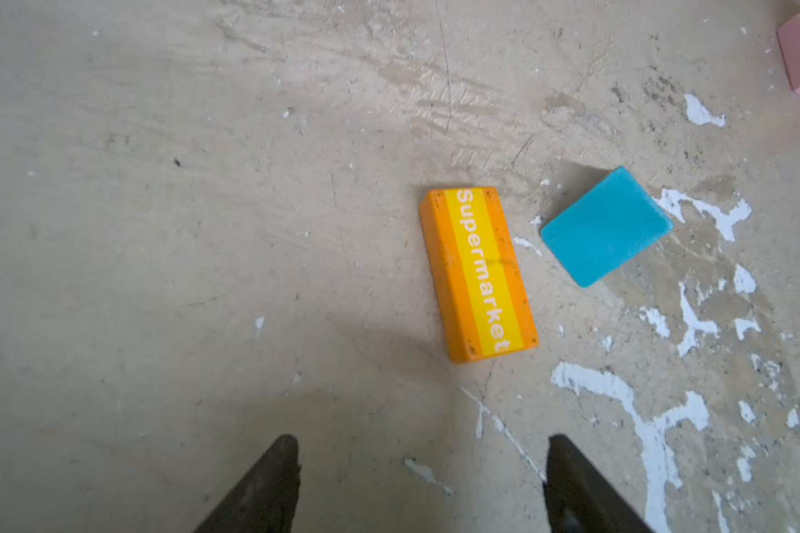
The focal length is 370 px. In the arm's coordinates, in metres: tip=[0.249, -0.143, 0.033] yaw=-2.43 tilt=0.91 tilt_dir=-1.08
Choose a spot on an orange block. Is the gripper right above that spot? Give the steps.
Orange block: pixel (485, 309)
Spot straight below the gripper: (398, 454)
Offset right in the image ≈ 0.025 m
Offset up in the image ≈ 0.041 m
Image right, in the arm's axes = (cos(yaw), sin(yaw)) = (cos(-2.43), sin(-2.43)) = (-0.757, -0.653)
Image up, in the arm's axes = (-sin(yaw), cos(yaw)) = (0.653, -0.757)
Move = offset right × image right + offset up × image up = 0.025 × (-0.757, -0.653) + 0.041 × (0.653, -0.757) = (0.008, -0.047) m
Goal = tip + move = (0.249, -0.143) + (0.008, -0.047) = (0.257, -0.190) m
Length of the move = √(0.008² + (-0.047)²) = 0.048 m
Lined up (within 0.02 m)? 0.048 ≥ 0.02, so no
